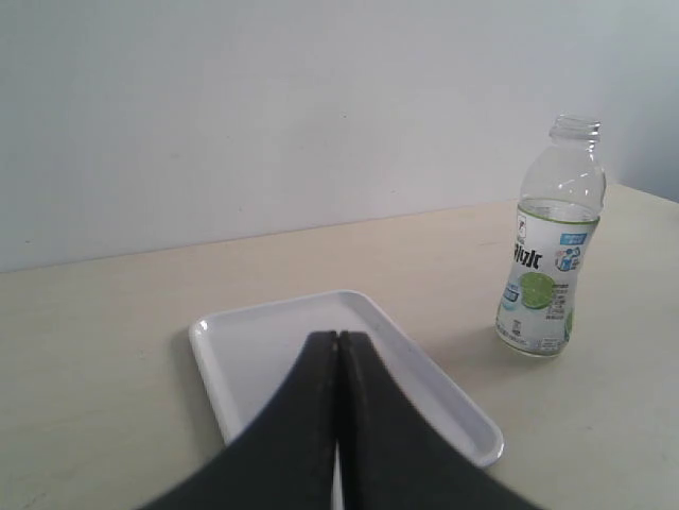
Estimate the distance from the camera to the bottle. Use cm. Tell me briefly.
That's 46.9 cm.
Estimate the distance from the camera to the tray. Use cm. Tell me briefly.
That's 43.7 cm.
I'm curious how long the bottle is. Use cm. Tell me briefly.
It's 22.1 cm long.
